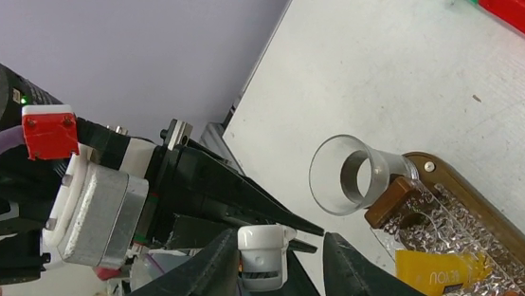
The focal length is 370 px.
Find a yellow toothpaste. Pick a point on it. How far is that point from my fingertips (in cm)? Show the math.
Where the fingertips would meet: at (279, 237), depth ≈ 14.9 cm
Yellow toothpaste: at (435, 274), depth ≈ 29.3 cm
Forward = object depth − fingertip depth = 29.3 − 14.9 = 14.4 cm
Right of the fingertips ≈ 12.0 cm
Down from the fingertips ≈ 4.8 cm
Total distance = √(forward² + right² + down²) = √(14.4² + 12.0² + 4.8²) = 19.3 cm
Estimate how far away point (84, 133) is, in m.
0.157
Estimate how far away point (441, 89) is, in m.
0.448
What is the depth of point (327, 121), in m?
0.583
